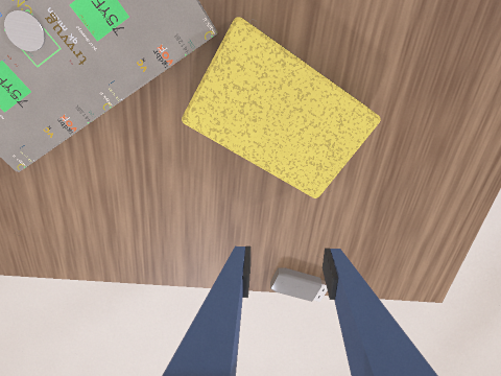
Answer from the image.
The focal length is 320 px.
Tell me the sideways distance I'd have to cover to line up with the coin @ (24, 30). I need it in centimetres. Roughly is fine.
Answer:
15 cm left
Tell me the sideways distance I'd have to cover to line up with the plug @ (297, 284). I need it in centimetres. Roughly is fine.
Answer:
2 cm right
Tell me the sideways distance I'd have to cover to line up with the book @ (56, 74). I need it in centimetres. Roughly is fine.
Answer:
14 cm left
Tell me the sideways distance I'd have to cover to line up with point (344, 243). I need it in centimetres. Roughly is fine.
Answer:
6 cm right
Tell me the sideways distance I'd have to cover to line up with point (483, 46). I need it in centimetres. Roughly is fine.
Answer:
13 cm right
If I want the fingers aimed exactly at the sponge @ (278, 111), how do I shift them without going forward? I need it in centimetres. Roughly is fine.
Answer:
0 cm left, 4 cm up
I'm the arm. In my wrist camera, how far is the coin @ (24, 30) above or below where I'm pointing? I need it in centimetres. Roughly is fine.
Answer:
8 cm up
